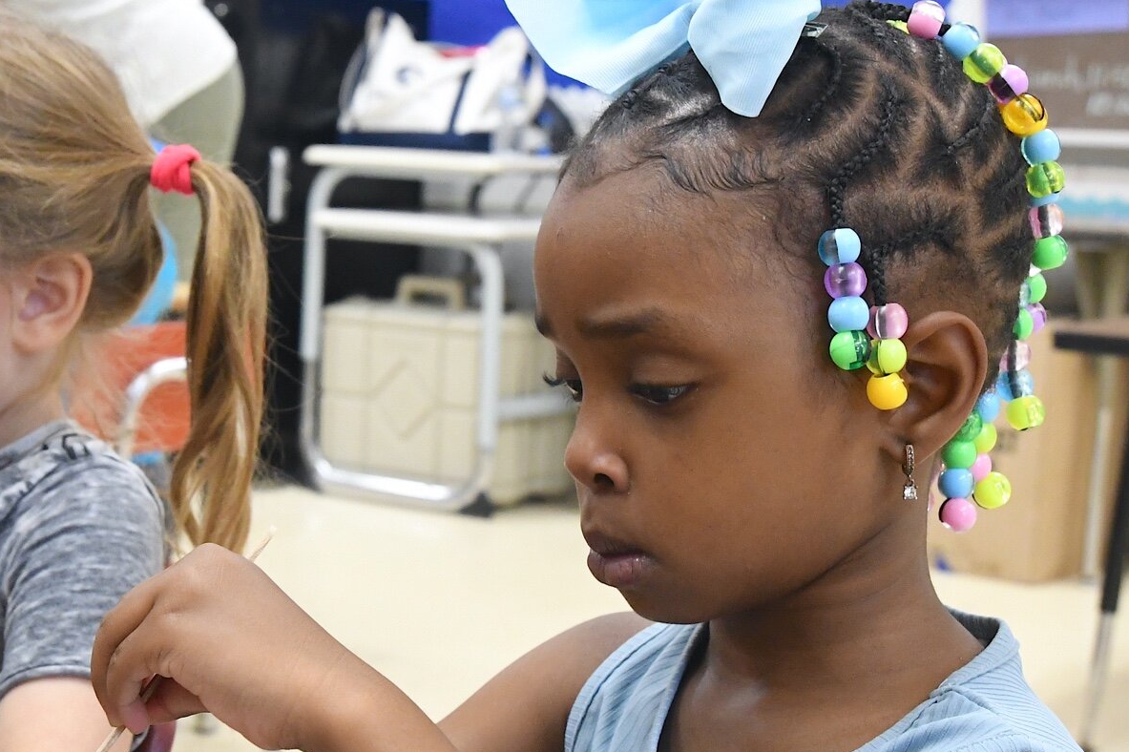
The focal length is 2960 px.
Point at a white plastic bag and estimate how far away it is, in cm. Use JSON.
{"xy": [440, 85], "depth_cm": 492.0}
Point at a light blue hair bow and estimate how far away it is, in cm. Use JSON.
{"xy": [689, 12], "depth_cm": 118.9}
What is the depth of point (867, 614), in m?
1.226
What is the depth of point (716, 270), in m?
1.149
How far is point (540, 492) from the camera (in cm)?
505.1
